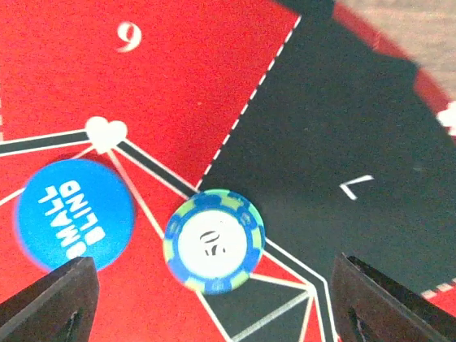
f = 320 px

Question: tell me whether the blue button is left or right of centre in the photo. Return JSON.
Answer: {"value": "left"}

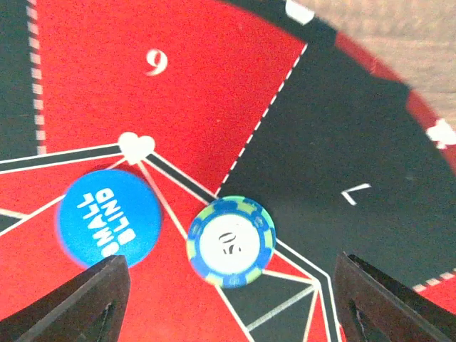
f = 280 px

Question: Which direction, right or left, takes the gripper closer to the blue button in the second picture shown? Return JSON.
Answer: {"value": "left"}

